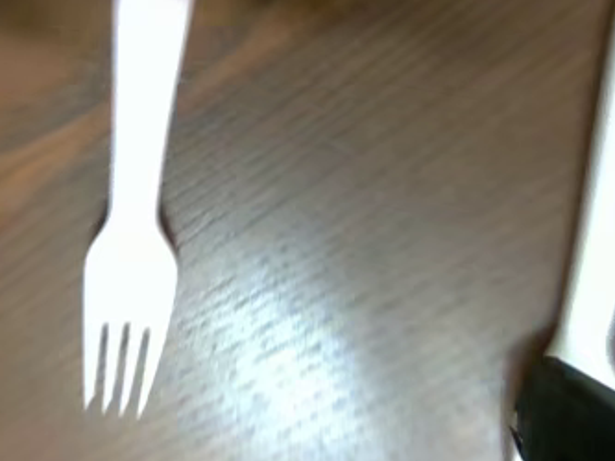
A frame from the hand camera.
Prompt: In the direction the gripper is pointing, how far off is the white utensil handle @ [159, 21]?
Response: Around 84 mm forward.

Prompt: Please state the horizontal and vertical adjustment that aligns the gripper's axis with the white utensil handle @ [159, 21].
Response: Go 19 mm to the left and 44 mm up.

